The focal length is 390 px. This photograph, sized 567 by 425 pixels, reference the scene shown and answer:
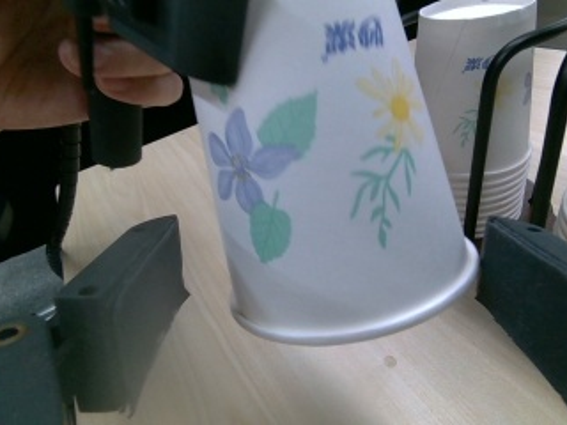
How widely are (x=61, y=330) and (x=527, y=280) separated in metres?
0.09

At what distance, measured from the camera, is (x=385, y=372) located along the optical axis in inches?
7.42

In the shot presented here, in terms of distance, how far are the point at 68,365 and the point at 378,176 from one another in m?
0.07

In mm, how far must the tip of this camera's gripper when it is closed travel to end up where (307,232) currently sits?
28

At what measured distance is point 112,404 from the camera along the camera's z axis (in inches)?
2.83

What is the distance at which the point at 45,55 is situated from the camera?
0.20m

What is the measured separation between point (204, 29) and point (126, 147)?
142 millimetres

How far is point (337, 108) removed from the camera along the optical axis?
0.08 m

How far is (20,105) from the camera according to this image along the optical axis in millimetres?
206

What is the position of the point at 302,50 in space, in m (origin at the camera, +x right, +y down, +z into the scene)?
(0.004, -0.032, 0.075)

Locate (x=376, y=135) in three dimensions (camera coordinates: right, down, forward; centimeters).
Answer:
(2.0, -1.6, 8.1)

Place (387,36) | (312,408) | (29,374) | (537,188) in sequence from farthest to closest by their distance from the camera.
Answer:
(312,408) → (537,188) → (387,36) → (29,374)

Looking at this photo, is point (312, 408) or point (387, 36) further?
point (312, 408)

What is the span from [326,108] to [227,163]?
26mm

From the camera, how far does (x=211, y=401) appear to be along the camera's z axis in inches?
7.80

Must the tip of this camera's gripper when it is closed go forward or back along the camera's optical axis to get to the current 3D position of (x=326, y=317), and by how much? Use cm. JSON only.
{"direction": "back", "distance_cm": 2.3}

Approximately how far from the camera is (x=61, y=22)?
188 millimetres

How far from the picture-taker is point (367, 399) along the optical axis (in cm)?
18.0

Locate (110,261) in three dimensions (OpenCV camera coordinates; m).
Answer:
(-0.035, 0.010, 0.079)

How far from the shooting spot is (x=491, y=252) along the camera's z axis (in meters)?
0.09

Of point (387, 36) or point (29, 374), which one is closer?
point (29, 374)

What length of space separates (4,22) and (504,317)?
223mm

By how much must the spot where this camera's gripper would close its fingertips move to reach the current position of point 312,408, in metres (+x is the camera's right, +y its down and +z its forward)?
(0.002, 0.085, 0.071)

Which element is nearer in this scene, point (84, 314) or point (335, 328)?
point (84, 314)

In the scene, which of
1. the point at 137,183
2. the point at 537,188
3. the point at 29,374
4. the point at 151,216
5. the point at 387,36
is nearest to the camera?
the point at 29,374

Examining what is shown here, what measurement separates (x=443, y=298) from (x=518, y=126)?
0.15 metres

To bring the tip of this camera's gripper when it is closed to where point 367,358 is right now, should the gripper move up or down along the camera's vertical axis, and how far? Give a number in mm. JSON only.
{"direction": "down", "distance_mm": 67}
